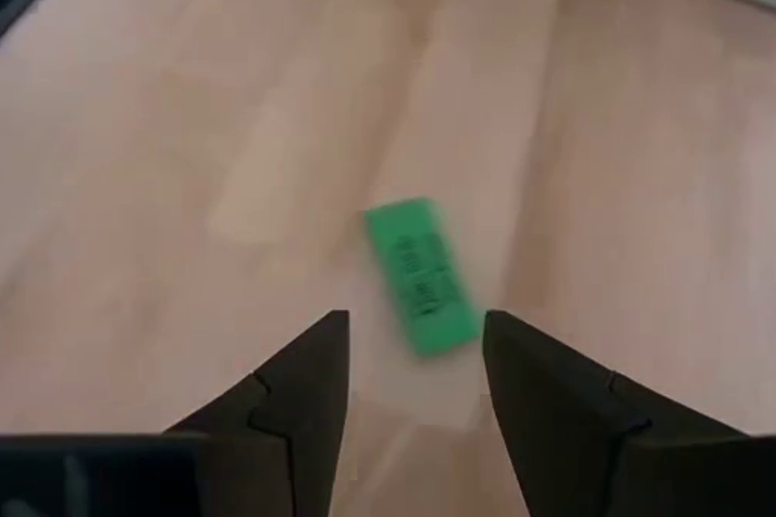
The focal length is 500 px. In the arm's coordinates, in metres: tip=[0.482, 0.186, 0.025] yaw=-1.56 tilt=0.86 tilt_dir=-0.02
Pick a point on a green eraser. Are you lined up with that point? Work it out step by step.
Green eraser: at (419, 273)
Going straight down, the gripper lands at: (413, 367)
Error right in the picture ≈ 0.002 m
Error up in the picture ≈ 0.026 m
Picture right, in the arm's axes = (cos(yaw), sin(yaw)) = (cos(-1.56), sin(-1.56)) = (0.011, -1.000)
Picture up, in the arm's axes = (-sin(yaw), cos(yaw)) = (1.000, 0.011)
Move = error right × picture right + error up × picture up = 0.002 × (0.011, -1.000) + 0.026 × (1.000, 0.011) = (0.026, -0.002) m
Target = tip + move = (0.482, 0.186) + (0.026, -0.002) = (0.508, 0.184) m
Length of the move = √(0.026² + (-0.002)²) = 0.026 m
Lined up (within 0.02 m)? 0.026 ≥ 0.02, so no
